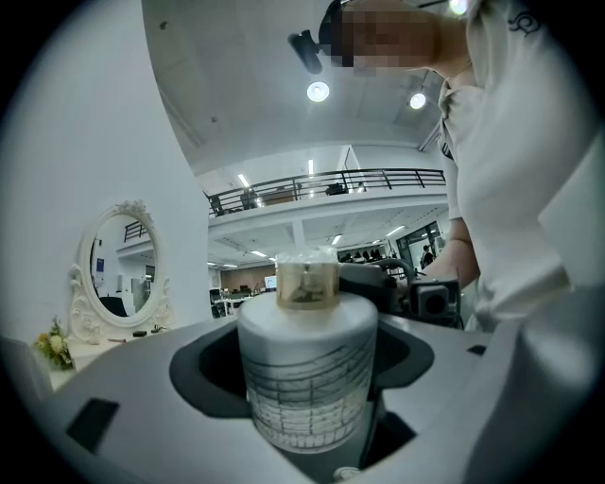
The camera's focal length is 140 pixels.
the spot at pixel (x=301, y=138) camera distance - 3.77 metres
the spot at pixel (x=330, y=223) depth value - 3.63 metres
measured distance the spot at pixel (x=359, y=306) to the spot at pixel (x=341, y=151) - 5.45 metres
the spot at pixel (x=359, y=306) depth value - 0.08 metres
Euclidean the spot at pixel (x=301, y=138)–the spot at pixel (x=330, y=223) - 2.78 metres
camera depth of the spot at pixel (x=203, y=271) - 1.15 metres
